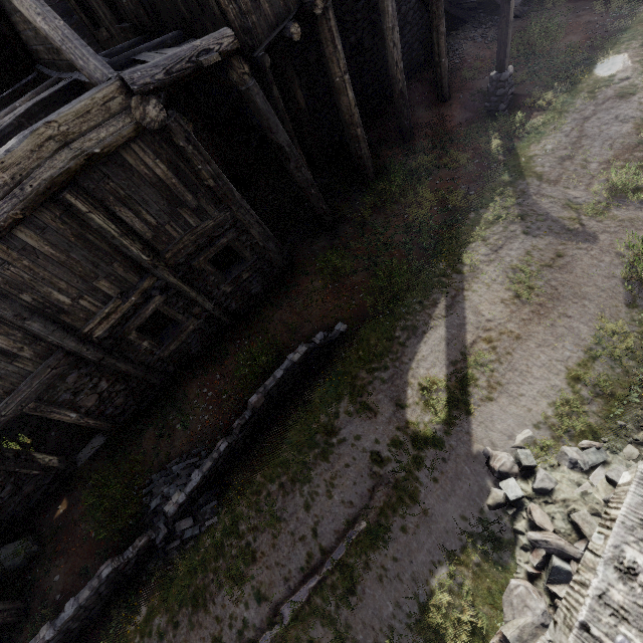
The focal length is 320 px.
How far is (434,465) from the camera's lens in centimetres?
602

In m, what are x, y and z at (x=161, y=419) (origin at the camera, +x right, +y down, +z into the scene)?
(-4.32, 2.64, 8.67)

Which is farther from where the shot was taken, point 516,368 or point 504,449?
point 516,368

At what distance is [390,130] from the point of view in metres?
12.6

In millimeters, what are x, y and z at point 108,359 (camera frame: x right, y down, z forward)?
(-5100, 900, 7680)

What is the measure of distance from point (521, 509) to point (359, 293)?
5.83 meters

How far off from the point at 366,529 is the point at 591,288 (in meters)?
6.82

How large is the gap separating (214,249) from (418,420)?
20.8 feet

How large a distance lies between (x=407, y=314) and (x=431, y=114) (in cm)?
921

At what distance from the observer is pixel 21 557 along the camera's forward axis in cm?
753

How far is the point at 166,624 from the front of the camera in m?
6.00

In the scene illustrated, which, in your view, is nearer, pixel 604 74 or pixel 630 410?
pixel 630 410

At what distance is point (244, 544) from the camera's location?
20.7ft

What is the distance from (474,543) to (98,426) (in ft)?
29.4

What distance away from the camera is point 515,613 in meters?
4.70

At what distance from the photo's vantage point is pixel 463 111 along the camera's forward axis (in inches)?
469

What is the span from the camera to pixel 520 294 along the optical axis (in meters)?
7.31

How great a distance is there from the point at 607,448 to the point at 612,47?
13.5 metres

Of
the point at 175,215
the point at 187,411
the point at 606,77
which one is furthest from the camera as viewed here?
the point at 606,77

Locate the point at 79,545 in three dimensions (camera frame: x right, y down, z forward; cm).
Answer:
(-562, 520, 747)

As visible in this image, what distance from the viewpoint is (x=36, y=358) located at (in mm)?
6836

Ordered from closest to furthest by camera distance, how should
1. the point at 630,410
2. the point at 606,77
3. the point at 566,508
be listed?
1. the point at 566,508
2. the point at 630,410
3. the point at 606,77

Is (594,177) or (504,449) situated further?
(594,177)
